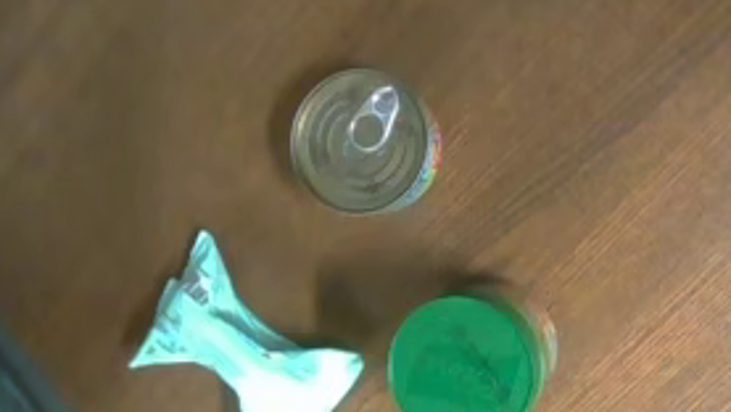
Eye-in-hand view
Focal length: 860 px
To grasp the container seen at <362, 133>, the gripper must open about 3.1 inches.
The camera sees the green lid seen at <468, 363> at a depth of 14.7 inches.
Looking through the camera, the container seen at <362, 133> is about 17.6 inches away.
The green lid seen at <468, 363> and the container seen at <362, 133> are 5.3 inches apart.
